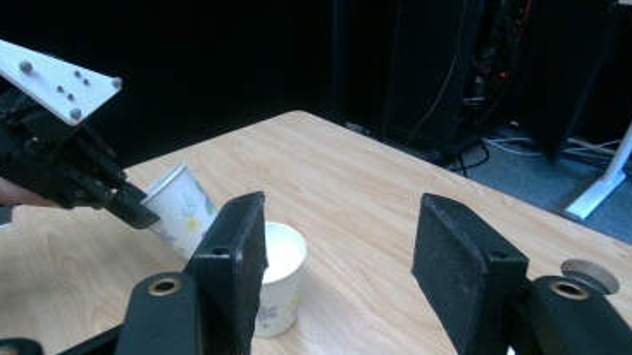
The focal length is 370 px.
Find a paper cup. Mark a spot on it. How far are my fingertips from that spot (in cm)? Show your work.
Where the fingertips would meet: pixel (333, 235), depth ≈ 11.2 cm
Paper cup: pixel (176, 200), depth ≈ 32.4 cm
Forward = object depth - fingertip depth = 32.4 - 11.2 = 21.2 cm
Right of the fingertips ≈ -11.9 cm
Down from the fingertips ≈ -1.4 cm
Distance = √(forward² + right² + down²) = √(21.2² + (-11.9)² + (-1.4)²) = 24.4 cm
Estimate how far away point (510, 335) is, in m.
0.07
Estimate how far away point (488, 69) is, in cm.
179.4
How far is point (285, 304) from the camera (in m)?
0.30
